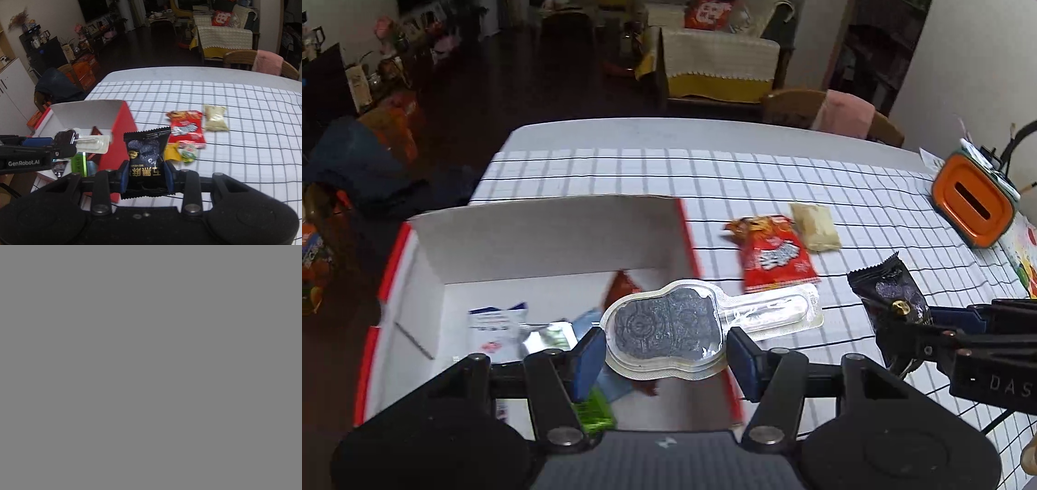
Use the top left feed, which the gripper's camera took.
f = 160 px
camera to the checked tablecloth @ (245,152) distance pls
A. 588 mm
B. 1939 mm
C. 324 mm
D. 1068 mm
C
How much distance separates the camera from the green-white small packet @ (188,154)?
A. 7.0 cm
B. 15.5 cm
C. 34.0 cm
C
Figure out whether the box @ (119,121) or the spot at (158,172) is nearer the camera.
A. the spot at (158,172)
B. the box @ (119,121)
A
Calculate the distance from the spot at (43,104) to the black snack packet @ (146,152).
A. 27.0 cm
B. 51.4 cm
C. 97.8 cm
C
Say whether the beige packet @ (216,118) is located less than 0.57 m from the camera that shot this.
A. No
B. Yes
B
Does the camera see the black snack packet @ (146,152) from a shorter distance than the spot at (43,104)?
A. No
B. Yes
B
